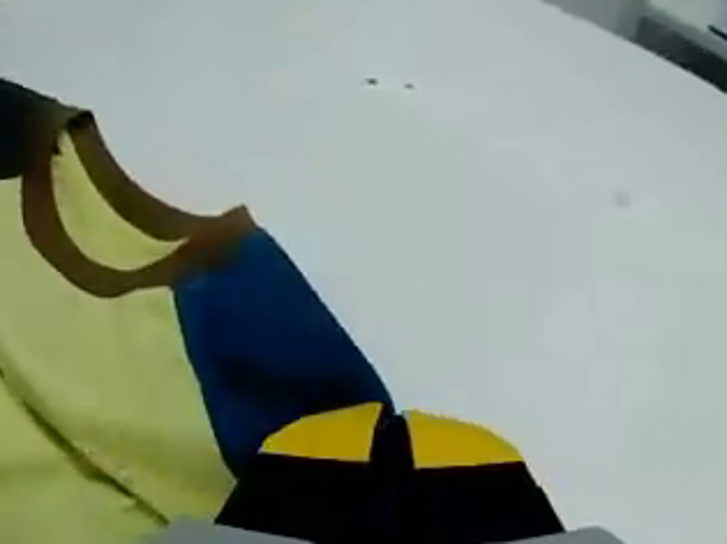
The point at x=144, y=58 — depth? 359 millimeters
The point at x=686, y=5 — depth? 1339 millimeters
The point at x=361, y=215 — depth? 279 millimeters
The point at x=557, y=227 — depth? 305 millimeters
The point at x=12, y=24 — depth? 375 millimeters
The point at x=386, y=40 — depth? 468 millimeters
